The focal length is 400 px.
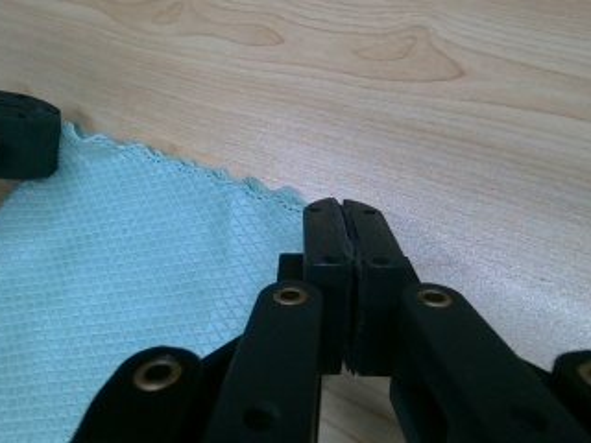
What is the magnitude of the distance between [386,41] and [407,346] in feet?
0.38

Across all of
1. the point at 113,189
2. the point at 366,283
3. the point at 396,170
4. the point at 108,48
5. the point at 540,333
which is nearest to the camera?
the point at 366,283

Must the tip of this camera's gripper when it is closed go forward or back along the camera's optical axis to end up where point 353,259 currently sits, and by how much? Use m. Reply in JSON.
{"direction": "back", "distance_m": 0.034}

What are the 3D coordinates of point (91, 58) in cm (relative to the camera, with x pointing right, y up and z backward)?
(-8.8, 7.1, -17.4)

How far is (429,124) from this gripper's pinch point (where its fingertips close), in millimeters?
49

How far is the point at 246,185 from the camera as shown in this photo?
5.06 inches

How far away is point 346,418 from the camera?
97mm

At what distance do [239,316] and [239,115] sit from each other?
0.249 ft

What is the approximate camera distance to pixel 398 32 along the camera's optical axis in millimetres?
142

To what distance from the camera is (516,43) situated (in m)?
0.13

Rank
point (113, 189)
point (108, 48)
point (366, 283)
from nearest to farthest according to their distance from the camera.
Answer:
point (366, 283) → point (113, 189) → point (108, 48)

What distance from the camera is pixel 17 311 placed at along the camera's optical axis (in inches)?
5.16

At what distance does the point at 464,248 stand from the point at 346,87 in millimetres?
68

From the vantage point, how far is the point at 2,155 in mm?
133

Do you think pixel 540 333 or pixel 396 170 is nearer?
pixel 540 333

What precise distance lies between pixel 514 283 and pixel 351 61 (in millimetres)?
90

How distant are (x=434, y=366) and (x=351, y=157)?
81mm

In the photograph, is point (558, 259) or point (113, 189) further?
point (113, 189)

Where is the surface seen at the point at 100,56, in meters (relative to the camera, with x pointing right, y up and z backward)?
(-0.084, 0.071, -0.174)

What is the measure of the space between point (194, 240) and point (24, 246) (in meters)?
0.07

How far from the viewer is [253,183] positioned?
0.423 ft

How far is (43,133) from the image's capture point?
13.6cm

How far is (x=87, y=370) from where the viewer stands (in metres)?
0.12

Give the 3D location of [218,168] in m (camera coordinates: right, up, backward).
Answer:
(-0.026, 0.018, -0.135)

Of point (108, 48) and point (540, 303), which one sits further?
point (108, 48)

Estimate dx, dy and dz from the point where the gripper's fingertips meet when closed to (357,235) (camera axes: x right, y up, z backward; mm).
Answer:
(1, 4, 29)

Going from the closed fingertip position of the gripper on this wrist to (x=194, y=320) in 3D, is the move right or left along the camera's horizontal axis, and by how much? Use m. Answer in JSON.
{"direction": "left", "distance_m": 0.038}
